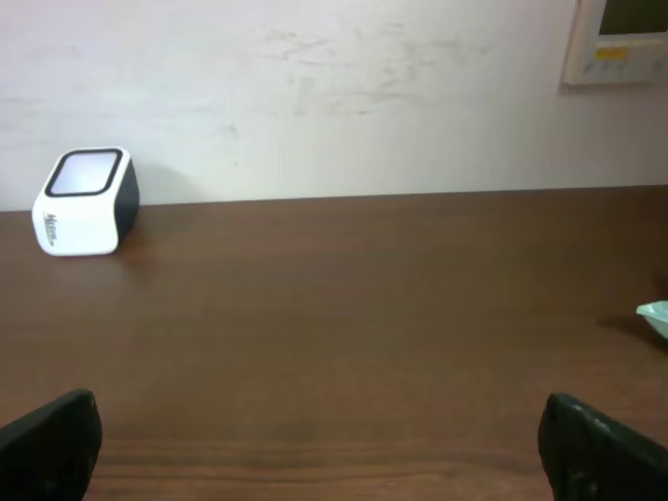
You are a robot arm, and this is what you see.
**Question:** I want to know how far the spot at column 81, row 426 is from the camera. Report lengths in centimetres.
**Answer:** 8.6

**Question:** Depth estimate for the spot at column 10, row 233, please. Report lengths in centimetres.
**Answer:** 55.1

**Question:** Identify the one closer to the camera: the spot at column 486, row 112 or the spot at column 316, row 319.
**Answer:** spot at column 316, row 319

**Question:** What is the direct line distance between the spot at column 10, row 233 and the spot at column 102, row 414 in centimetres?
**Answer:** 37.5

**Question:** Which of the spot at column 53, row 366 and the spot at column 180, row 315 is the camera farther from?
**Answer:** spot at column 180, row 315

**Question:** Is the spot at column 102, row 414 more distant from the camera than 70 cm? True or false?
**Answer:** false

